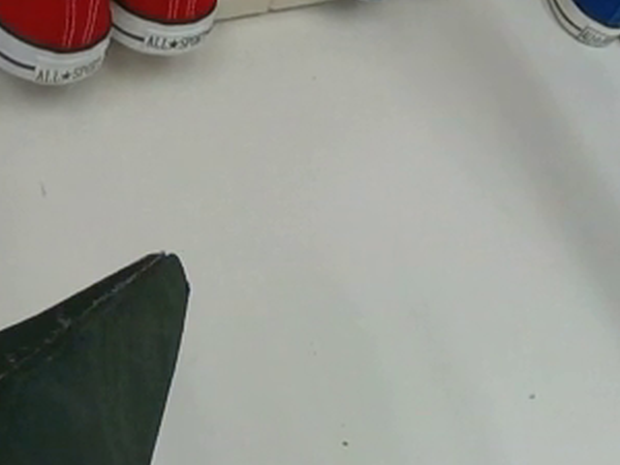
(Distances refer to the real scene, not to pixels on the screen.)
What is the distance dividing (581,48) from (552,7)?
45 millimetres

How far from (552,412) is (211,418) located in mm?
198

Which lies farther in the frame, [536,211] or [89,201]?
[536,211]

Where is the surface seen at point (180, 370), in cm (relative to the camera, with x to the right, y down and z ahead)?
(-6.1, 6.6, 40.6)

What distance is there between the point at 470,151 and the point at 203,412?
0.26 meters

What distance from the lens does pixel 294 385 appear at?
42.1 cm

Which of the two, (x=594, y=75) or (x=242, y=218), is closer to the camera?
(x=242, y=218)

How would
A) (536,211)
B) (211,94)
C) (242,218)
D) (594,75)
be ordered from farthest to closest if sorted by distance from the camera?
(594,75) → (536,211) → (211,94) → (242,218)

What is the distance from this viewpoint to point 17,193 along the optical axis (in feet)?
1.39

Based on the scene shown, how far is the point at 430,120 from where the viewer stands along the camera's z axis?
1.807 feet

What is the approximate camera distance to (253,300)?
438 millimetres

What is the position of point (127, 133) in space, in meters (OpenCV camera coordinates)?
(-0.101, -0.056, 0.464)

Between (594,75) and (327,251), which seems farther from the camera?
(594,75)

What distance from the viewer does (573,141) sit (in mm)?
593

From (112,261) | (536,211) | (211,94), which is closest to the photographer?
(112,261)

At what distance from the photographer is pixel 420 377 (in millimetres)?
448

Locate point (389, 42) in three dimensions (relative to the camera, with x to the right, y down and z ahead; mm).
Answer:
(58, -138, 577)

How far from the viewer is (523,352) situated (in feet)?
1.57

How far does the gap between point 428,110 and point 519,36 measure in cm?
14.2

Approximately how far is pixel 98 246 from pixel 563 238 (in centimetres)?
30.0

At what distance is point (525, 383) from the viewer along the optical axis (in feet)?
1.54

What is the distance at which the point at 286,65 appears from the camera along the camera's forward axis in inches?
20.94

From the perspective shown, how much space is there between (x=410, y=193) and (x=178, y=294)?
37.2cm
